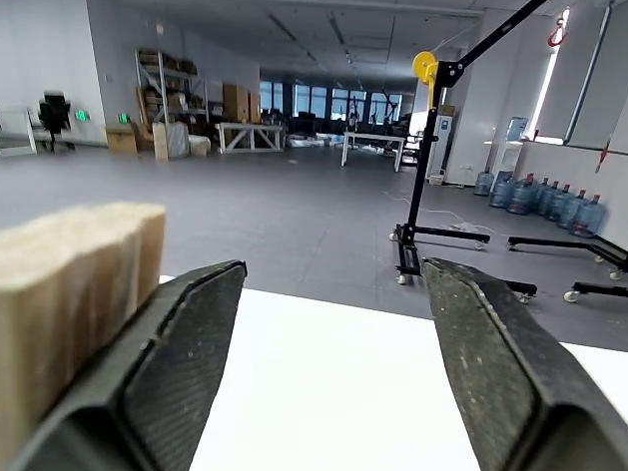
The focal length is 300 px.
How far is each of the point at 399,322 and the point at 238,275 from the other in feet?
1.228

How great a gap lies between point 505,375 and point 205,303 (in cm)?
6.7

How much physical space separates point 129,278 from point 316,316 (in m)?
0.373

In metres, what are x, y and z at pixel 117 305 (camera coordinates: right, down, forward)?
(-0.041, 0.015, 0.064)

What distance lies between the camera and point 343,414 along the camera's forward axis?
11.17 inches

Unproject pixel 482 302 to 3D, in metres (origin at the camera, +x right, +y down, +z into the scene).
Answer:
(0.037, 0.015, 0.065)

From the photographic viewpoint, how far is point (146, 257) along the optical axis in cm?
7.4

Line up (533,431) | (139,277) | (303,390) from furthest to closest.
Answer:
(303,390) > (139,277) > (533,431)

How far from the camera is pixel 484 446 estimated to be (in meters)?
0.061

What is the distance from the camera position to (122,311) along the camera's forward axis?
65 millimetres

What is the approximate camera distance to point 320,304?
44.9cm

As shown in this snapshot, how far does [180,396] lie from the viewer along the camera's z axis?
6.3cm

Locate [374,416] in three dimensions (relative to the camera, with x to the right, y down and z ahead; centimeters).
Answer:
(5.9, 17.5, 28.3)

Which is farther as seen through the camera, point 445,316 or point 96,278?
point 445,316

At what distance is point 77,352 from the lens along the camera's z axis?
57 millimetres

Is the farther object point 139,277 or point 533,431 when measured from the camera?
point 139,277

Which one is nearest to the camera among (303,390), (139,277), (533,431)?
(533,431)

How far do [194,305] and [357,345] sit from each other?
1.110 feet

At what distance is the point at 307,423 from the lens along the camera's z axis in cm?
27.3

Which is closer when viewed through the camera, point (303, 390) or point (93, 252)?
point (93, 252)

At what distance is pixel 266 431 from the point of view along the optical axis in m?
0.264

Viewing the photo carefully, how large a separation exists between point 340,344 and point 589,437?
0.347m

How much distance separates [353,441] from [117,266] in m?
0.274
